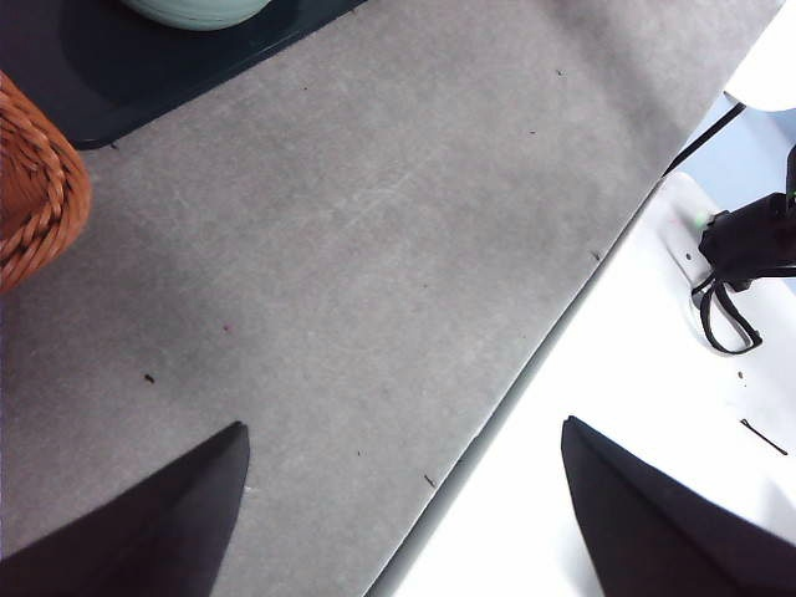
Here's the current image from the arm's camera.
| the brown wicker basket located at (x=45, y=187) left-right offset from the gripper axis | left: 5.6 inches |
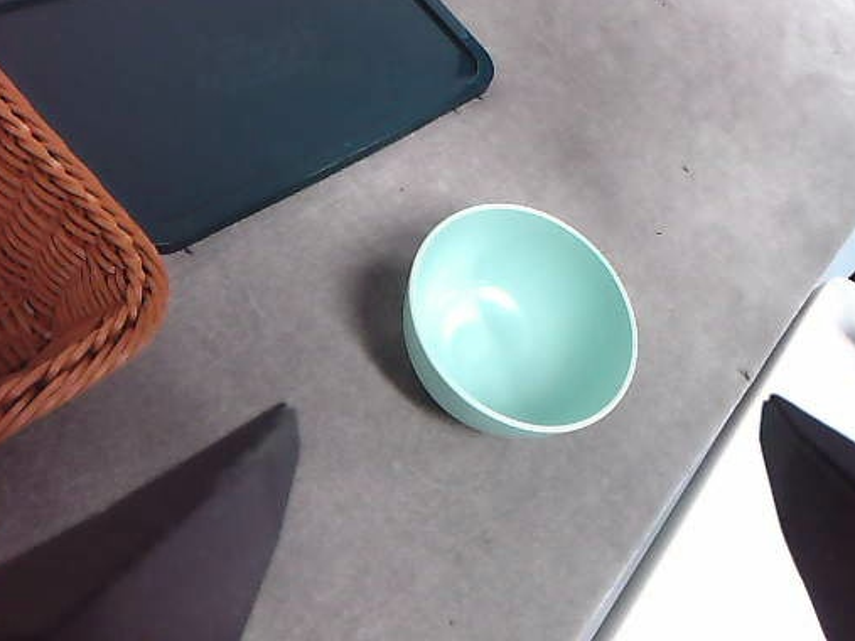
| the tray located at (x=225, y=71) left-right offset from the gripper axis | left: 6.7 inches |
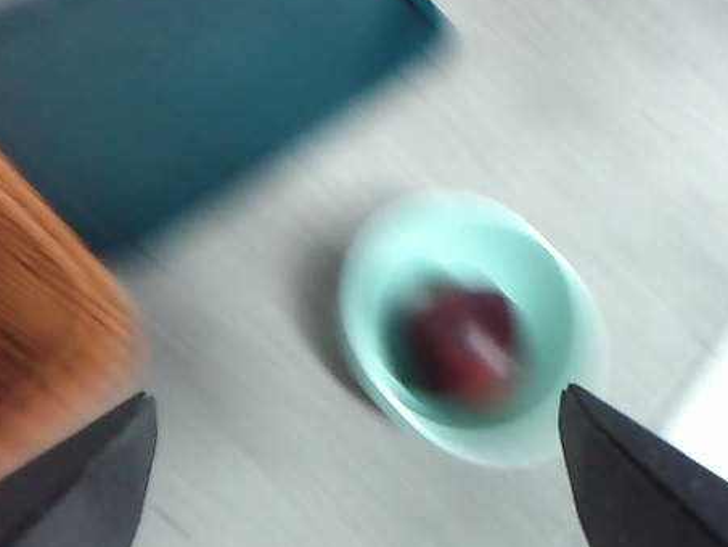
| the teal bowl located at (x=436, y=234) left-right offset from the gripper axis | right: 1.6 inches |
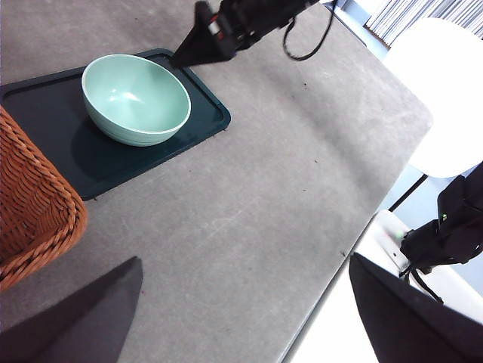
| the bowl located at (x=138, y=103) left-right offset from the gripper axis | left: 5.8 inches |
